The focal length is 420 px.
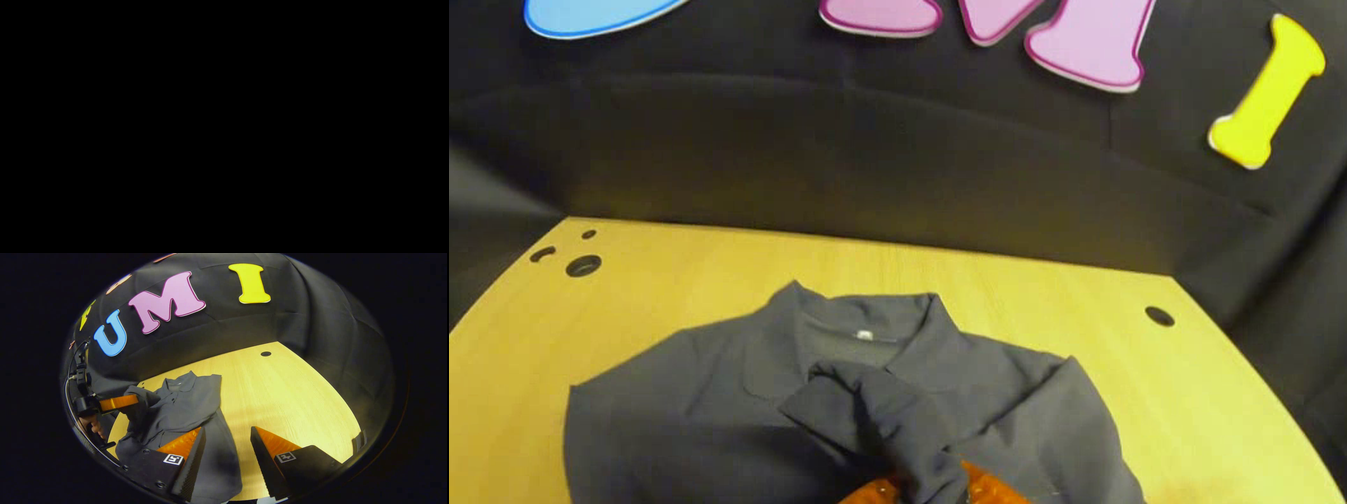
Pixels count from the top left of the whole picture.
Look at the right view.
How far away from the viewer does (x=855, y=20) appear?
34.2 cm

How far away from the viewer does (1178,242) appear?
551mm

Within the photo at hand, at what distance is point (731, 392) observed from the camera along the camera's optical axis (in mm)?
323

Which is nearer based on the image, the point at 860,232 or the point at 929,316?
the point at 929,316

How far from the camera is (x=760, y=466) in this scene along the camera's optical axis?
9.46 inches

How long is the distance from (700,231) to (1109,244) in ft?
2.053

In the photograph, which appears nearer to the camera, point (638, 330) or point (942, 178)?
point (638, 330)

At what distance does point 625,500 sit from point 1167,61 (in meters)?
0.699

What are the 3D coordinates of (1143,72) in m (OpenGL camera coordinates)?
(0.270, 0.243, -0.363)

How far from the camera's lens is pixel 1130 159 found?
1.480ft

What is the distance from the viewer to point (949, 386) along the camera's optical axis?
1.192ft

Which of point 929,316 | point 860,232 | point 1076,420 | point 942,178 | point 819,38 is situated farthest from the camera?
point 860,232

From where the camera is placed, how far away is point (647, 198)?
0.509m

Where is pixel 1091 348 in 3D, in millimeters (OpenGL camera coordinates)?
(236, -130, -444)

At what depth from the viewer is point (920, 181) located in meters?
0.498

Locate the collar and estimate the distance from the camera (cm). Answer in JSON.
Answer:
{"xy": [853, 316], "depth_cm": 43.8}

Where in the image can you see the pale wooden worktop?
(491, 359)

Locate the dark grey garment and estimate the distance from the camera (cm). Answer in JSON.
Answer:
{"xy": [682, 461], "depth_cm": 23.7}

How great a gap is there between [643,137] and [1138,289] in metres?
0.779

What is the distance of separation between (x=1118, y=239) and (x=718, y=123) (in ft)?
1.898
